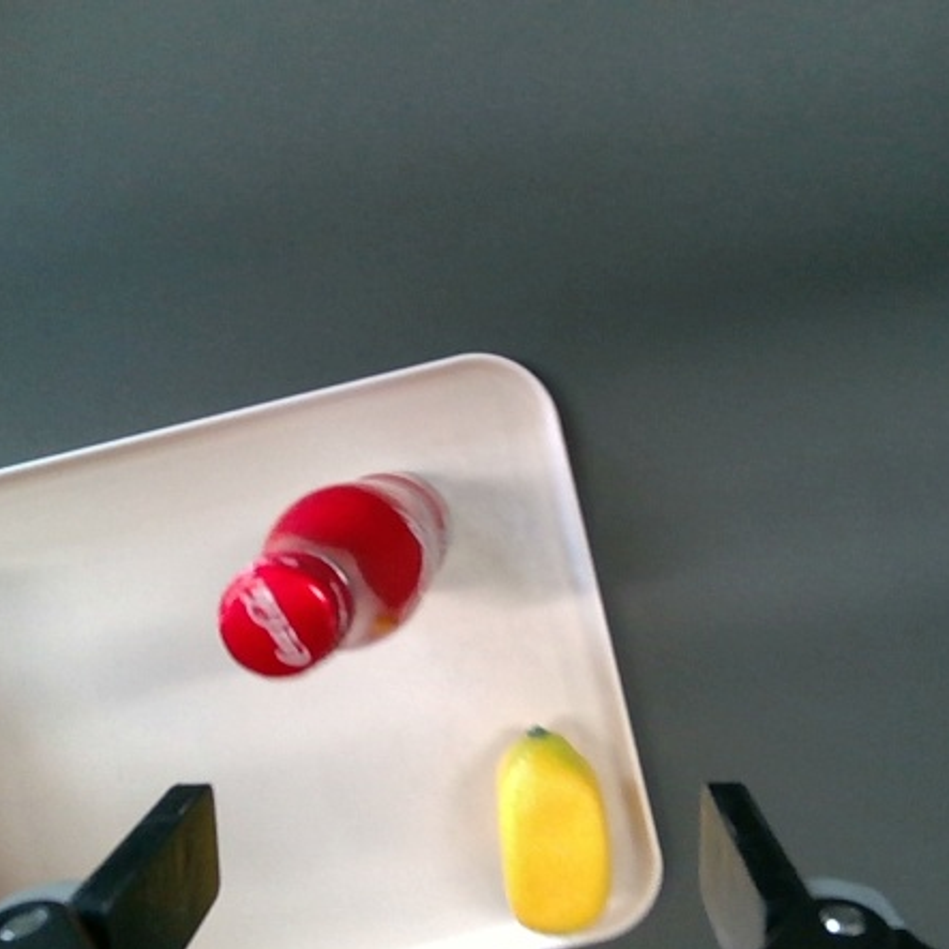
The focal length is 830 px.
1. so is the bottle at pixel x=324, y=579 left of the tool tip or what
yes
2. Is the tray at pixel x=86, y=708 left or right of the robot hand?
left
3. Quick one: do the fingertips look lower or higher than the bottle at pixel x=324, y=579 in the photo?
lower
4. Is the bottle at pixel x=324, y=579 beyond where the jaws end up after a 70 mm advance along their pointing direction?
no
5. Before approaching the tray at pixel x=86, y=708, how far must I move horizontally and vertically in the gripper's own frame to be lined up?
left: 177 mm, then down: 60 mm
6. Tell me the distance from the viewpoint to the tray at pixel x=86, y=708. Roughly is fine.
366 mm
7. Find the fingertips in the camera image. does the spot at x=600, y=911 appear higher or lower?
lower
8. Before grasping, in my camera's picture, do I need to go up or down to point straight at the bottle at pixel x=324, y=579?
up
